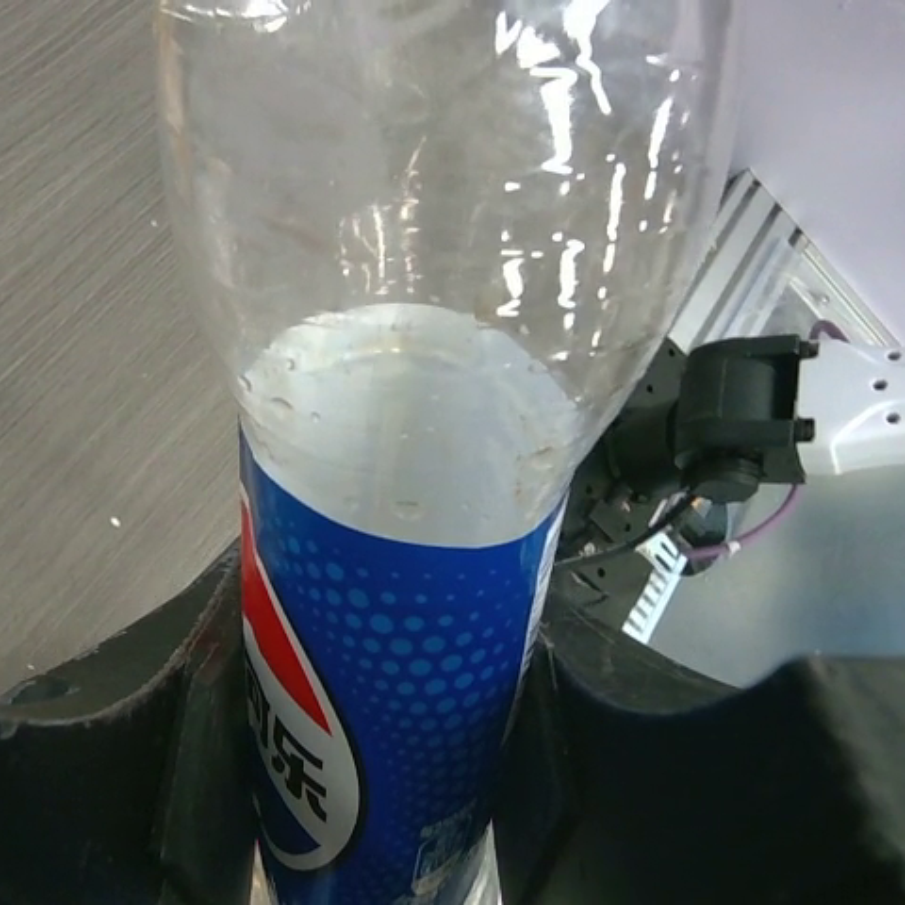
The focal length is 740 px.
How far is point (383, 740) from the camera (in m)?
0.090
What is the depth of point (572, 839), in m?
0.071
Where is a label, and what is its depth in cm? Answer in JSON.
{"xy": [385, 645], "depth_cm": 8.4}
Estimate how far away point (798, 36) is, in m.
0.554
